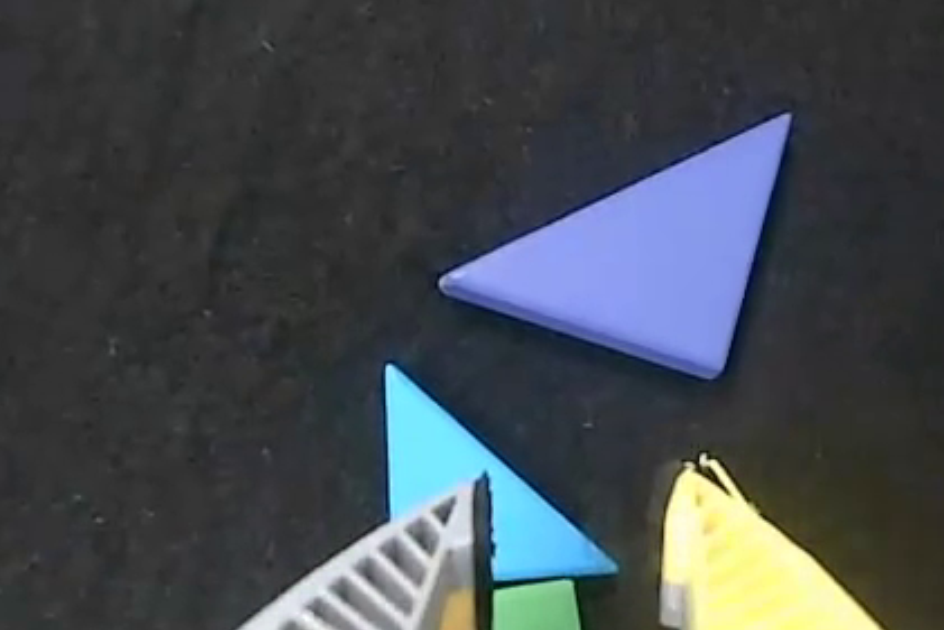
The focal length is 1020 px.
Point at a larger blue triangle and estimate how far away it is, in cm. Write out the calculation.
Position in the image: (637, 274)
Opposite edges: (612, 196), (698, 376)
Span in pixels = √((698 - 612)² + (376 - 196)²) = 199 px
Actual span ≈ 3.3 cm
Depth = focal length × actual span / span in pixels = 1020 × 3.3 / 199 = 16.9 cm
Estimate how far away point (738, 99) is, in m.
0.182
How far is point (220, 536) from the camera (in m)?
0.157
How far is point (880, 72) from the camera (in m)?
0.185
